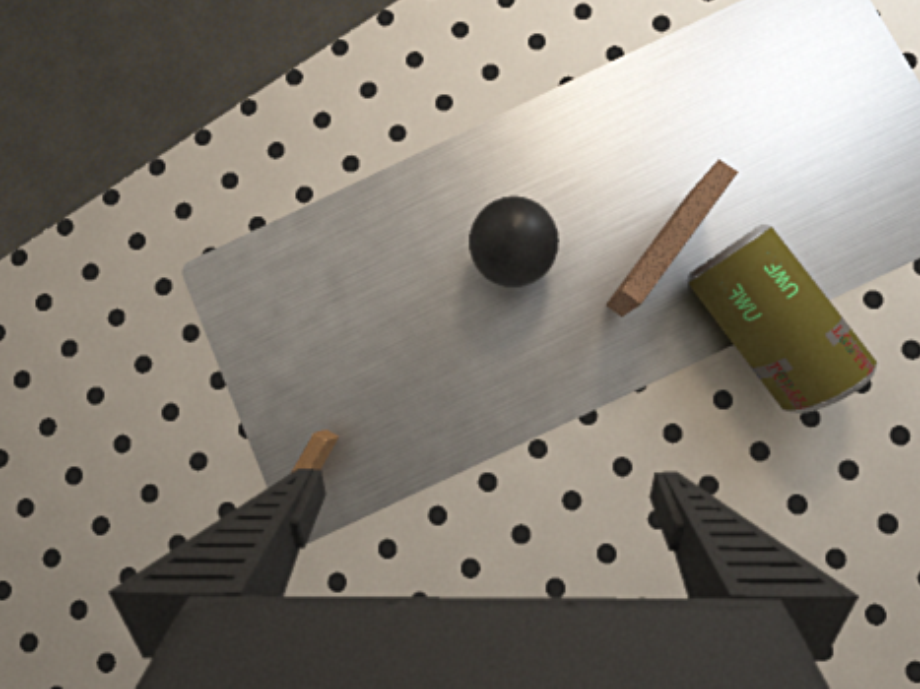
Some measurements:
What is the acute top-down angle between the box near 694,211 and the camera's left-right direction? 53°
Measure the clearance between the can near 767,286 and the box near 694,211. 18 millimeters
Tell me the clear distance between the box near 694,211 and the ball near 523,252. 50 millimeters
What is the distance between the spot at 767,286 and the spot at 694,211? 68 millimeters
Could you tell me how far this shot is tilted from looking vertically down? 8°
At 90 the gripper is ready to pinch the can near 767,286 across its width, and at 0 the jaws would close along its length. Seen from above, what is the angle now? 55°
